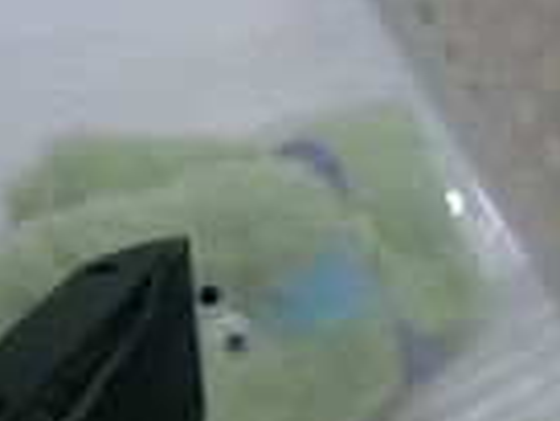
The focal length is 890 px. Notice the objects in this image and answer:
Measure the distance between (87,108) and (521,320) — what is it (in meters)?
0.13

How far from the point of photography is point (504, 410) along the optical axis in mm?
231

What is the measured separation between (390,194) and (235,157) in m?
0.04

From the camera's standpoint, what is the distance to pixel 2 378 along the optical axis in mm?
71

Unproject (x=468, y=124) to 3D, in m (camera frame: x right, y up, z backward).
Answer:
(0.056, 0.026, -0.260)

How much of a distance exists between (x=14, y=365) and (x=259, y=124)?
0.19m

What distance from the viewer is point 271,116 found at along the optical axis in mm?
262

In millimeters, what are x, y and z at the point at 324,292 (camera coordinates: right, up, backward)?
(10, -17, -185)

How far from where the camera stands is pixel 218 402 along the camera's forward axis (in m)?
0.17

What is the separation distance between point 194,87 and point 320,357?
10.7cm

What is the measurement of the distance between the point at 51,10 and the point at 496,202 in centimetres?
13.7

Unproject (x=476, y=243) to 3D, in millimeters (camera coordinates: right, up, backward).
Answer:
(57, -10, -254)

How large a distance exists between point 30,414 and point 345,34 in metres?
0.23

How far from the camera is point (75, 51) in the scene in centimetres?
26.1

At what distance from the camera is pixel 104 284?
85mm

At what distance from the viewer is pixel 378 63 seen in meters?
0.28

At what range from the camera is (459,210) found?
0.847 feet

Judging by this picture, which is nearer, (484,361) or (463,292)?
(463,292)

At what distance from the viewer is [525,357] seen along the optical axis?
239 mm
